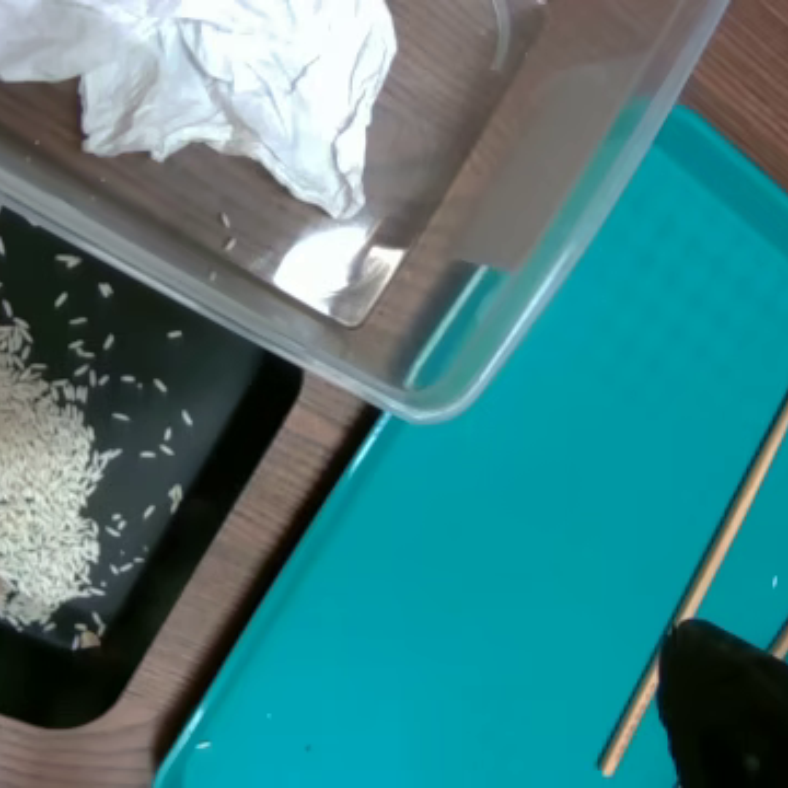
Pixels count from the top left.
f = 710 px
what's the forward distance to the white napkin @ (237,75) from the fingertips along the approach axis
21.6 centimetres
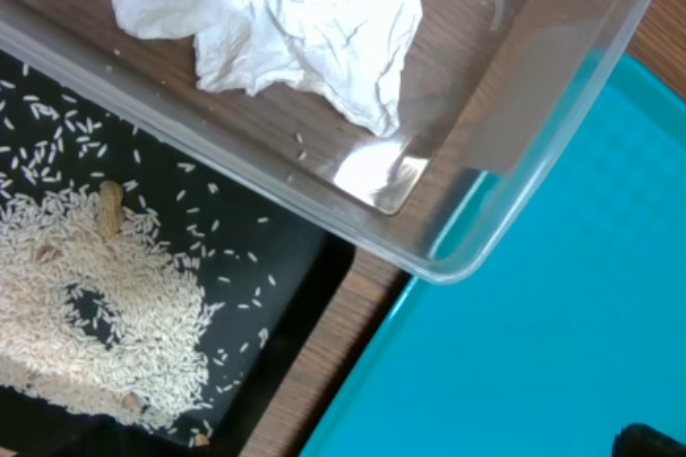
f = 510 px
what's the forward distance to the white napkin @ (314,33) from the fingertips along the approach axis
21.7 centimetres
